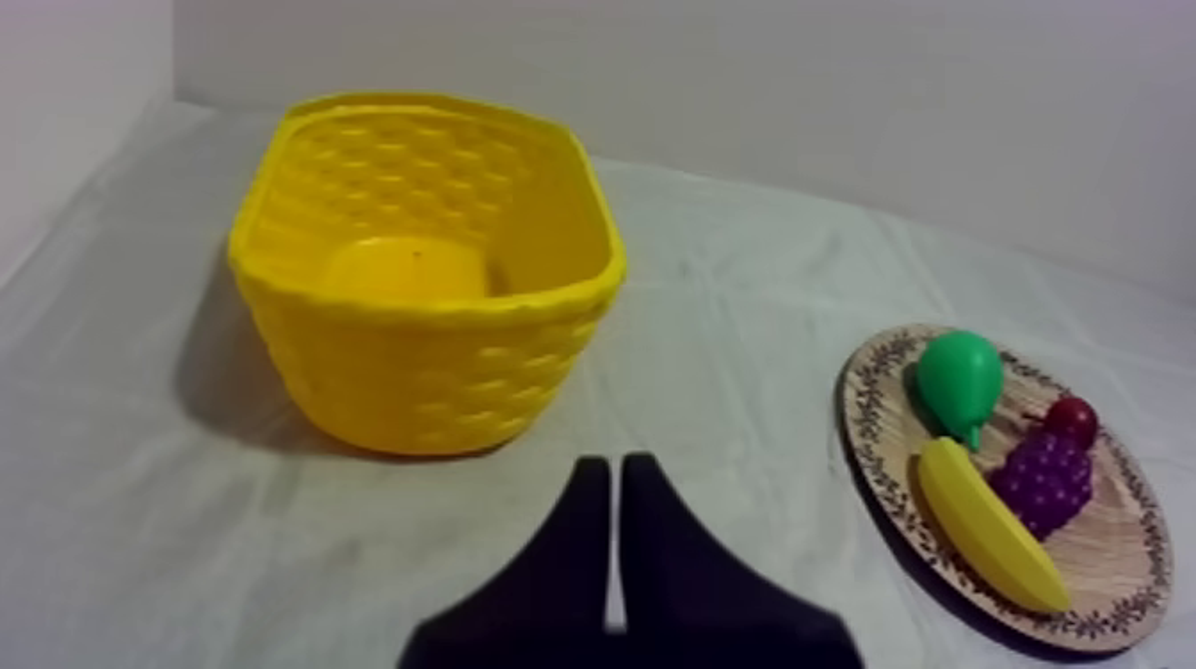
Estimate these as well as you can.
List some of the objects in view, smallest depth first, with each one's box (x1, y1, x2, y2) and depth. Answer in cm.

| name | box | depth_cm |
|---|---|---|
| yellow toy banana | [918, 438, 1070, 612] | 34.4 |
| purple toy grapes | [990, 431, 1093, 541] | 37.3 |
| round patterned plate | [838, 326, 1173, 653] | 38.5 |
| red toy cherry | [1043, 397, 1100, 450] | 44.7 |
| green toy pear | [915, 331, 1004, 452] | 45.0 |
| yellow plastic basket | [230, 93, 625, 455] | 45.1 |

